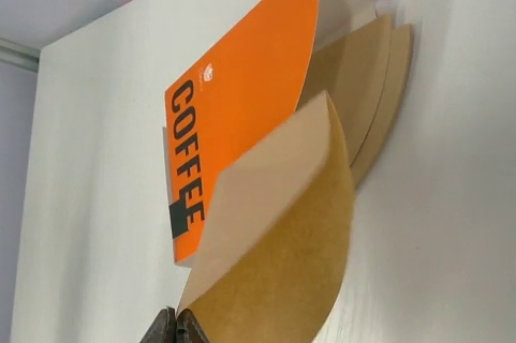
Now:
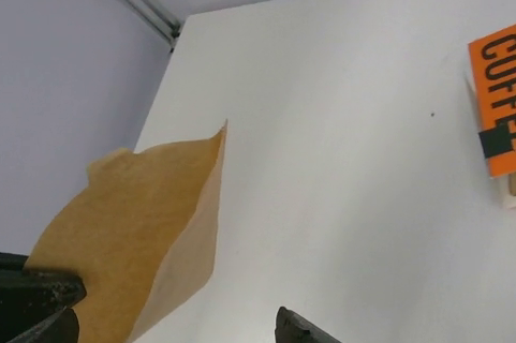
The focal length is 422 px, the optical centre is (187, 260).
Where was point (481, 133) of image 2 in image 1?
[170, 206]
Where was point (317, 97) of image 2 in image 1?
[119, 136]
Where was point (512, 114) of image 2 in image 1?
[188, 183]
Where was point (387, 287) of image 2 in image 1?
out of view
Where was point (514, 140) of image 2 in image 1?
[188, 218]
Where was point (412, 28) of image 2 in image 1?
[173, 48]
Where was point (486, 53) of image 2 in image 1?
[174, 103]
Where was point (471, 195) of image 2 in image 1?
hidden
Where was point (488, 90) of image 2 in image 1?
[175, 152]
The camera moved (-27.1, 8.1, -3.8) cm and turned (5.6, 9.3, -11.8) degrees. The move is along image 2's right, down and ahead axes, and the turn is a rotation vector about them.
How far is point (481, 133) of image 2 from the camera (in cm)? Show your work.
Same point in image 1: (170, 206)
Lens distortion: small
Corrected for the turn = (170, 206) rotated by (-5.6, -9.3, 11.8) degrees = (109, 237)
Shift in x = 109 - 481 = -372 px
Pixels from centre = 109 - 187 = -78 px
Depth = (focal length * move right - pixels from centre * move ahead) / shift = (422 * (-27.1) - (-78) * (-3.8)) / (-372) = (-11436.2 - 296.4) / (-372) = -11732.6 / (-372) = 31.5 cm
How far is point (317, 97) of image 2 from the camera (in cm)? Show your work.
Same point in image 1: (119, 136)
Lens distortion: small
Corrected for the turn = (119, 136) rotated by (-5.6, -9.3, 11.8) degrees = (73, 158)
Shift in x = 73 - 317 = -244 px
Pixels from centre = 73 - 187 = -114 px
Depth = (focal length * move right - pixels from centre * move ahead) / shift = (422 * (-27.1) - (-114) * (-3.8)) / (-244) = (-11436.2 - 433.2) / (-244) = -11869.4 / (-244) = 48.6 cm
